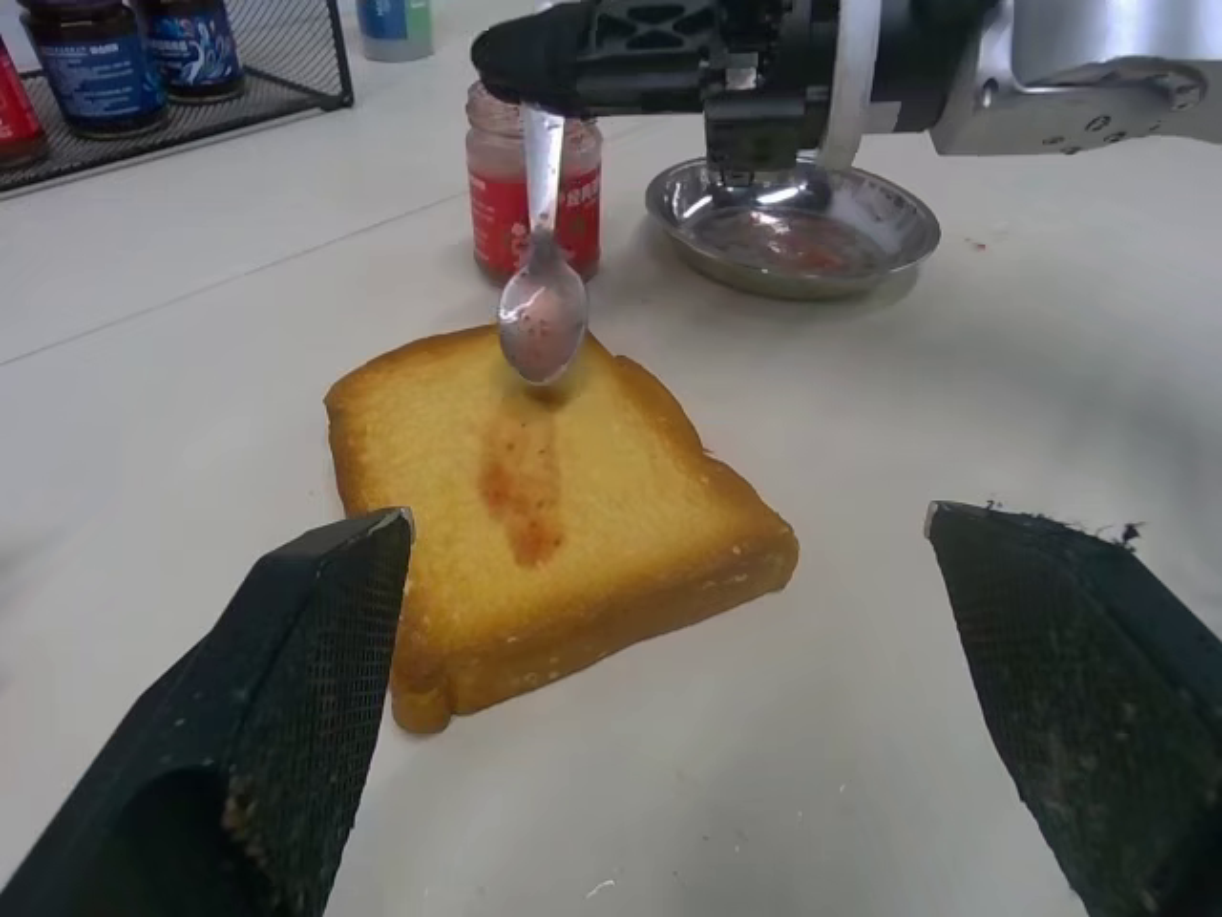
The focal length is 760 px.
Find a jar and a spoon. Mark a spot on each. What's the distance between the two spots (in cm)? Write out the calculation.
Jar: at (104, 81), depth ≈ 44.9 cm
Spoon: at (545, 304), depth ≈ 24.0 cm
Gap across the image ≈ 33.6 cm
Depth gap = 44.9 - 24.0 = 20.9 cm
Straight-line distance = √(gap across the image² + depth gap²) = √(33.6² + 20.9²) = 39.6 cm
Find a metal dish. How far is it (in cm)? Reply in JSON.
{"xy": [812, 234], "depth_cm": 38.6}
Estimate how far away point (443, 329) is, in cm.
31.9
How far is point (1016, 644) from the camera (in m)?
0.080
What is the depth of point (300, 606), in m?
0.068
